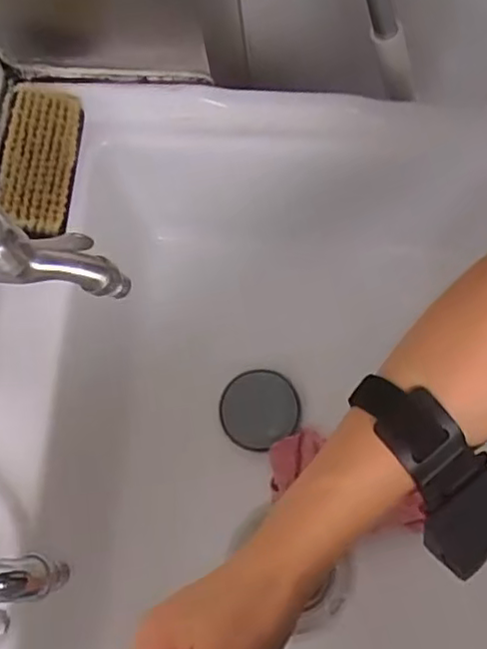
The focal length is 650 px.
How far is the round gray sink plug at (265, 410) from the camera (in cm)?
67.5
